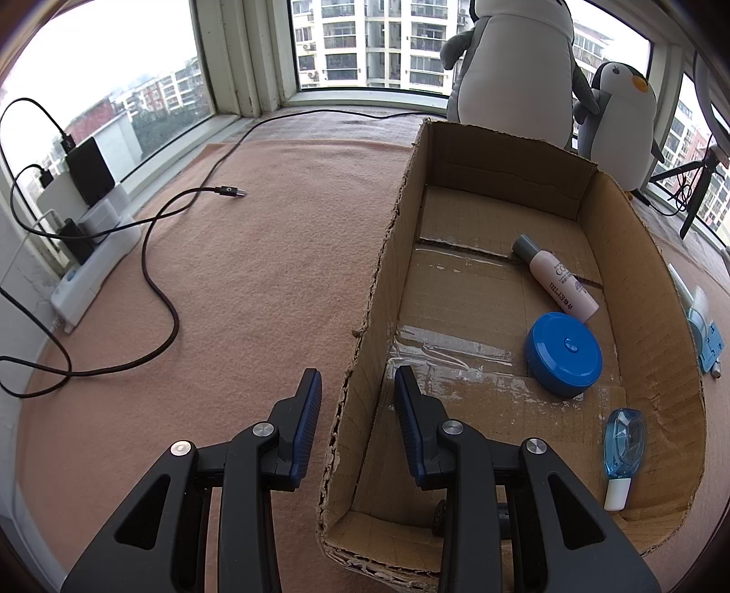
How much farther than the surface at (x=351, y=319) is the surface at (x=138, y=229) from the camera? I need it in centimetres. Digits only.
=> 5.4
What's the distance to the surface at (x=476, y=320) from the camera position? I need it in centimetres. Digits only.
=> 14.8
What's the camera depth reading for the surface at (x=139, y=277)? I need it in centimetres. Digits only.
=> 18.3
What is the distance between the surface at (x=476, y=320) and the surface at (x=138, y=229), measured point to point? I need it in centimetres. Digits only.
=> 30.3
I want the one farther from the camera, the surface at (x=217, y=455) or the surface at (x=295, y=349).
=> surface at (x=295, y=349)
